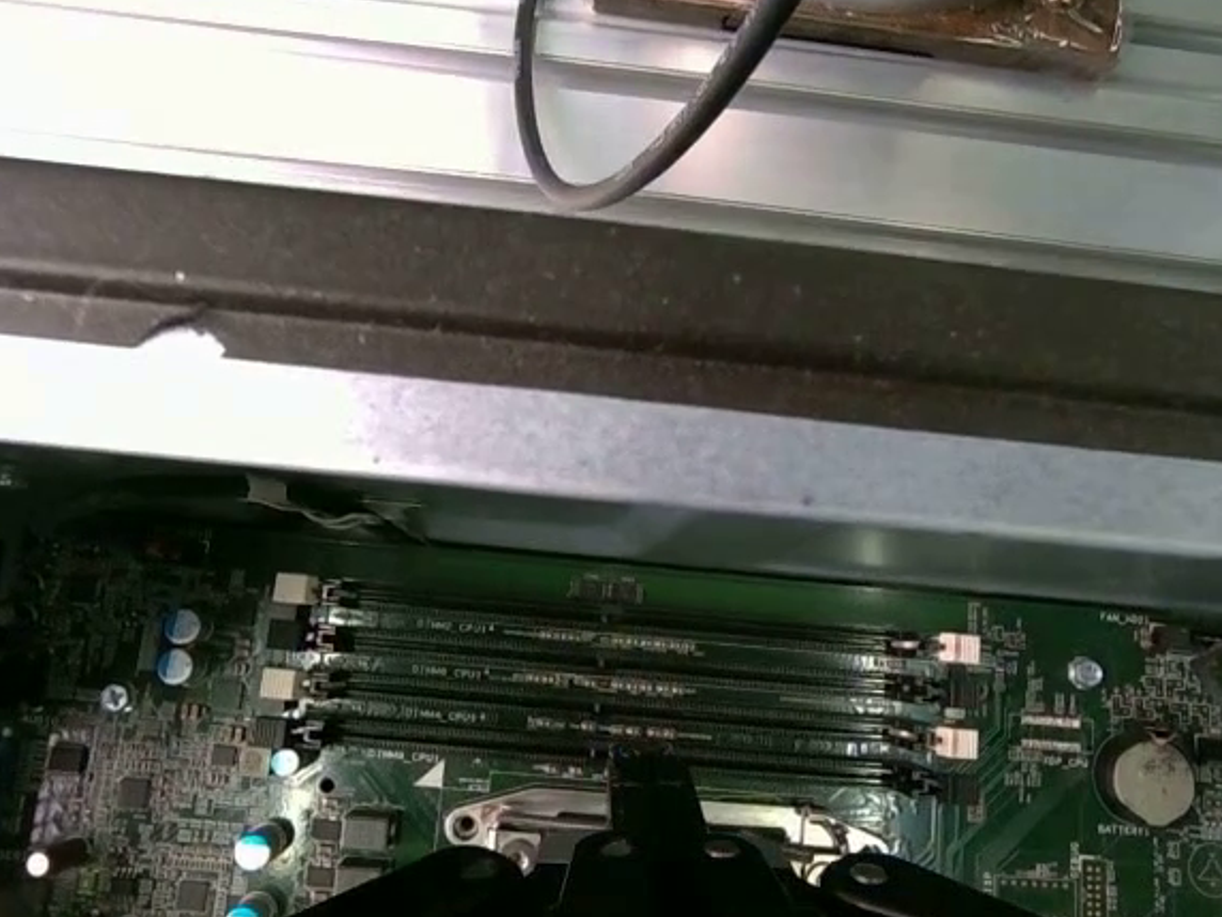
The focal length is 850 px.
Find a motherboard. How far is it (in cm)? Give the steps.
Location: (278, 719)
Endpoints: (15, 763), (1213, 759)
Size in pixels = sqrt((1213 - 15)^2 + (763 - 759)^2) = 1198 px
Physical size ≈ 28.6 cm
Distance from the camera = focal length * physical size / size in pixels = 850 * 28.6 / 1198 = 20.3 cm
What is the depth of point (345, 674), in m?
0.196
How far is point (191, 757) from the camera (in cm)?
19.4
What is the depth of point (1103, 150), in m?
0.256
